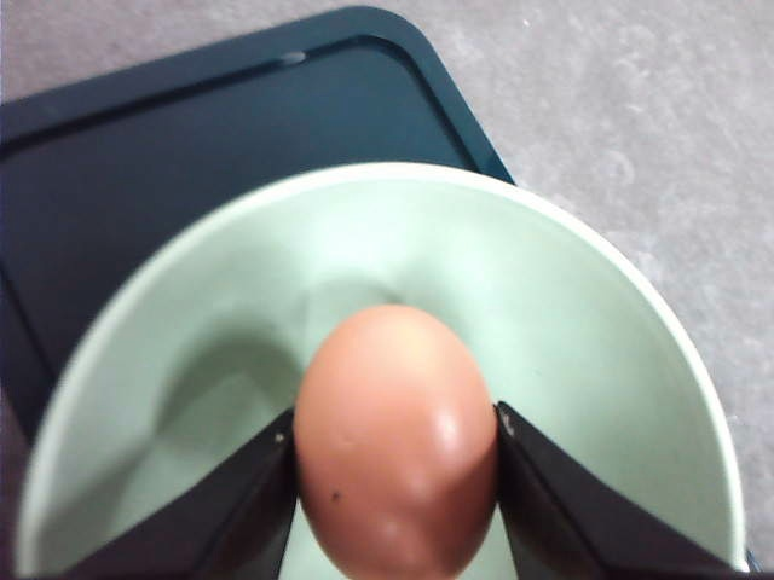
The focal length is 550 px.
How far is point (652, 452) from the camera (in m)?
0.125
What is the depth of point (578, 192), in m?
0.213
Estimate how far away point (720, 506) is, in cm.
11.2
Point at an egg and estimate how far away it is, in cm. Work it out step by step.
Location: (396, 423)
Endpoints: (295, 443), (495, 440)
Apparent size = √((495 − 295)² + (443 − 440)²) = 200 px
True size ≈ 3.8 cm
Distance from the camera = focal length × true size / apparent size = 550 × 3.8 / 200 = 10.4 cm
